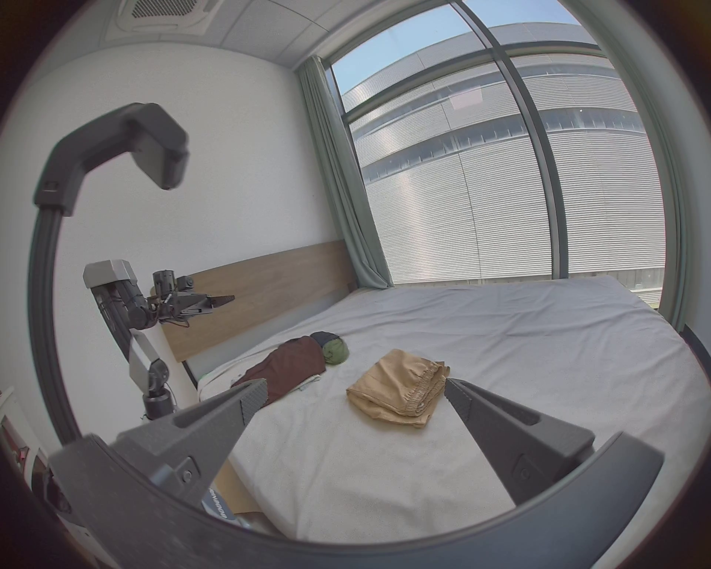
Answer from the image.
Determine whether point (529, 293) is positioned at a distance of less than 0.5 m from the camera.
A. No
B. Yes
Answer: A.
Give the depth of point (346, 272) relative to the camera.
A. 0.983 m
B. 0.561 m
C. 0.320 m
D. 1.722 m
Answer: D.
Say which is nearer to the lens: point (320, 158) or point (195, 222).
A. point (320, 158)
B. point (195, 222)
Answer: B.
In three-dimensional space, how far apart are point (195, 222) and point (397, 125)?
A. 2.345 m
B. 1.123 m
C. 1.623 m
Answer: C.
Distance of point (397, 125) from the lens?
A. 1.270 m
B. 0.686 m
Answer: A.
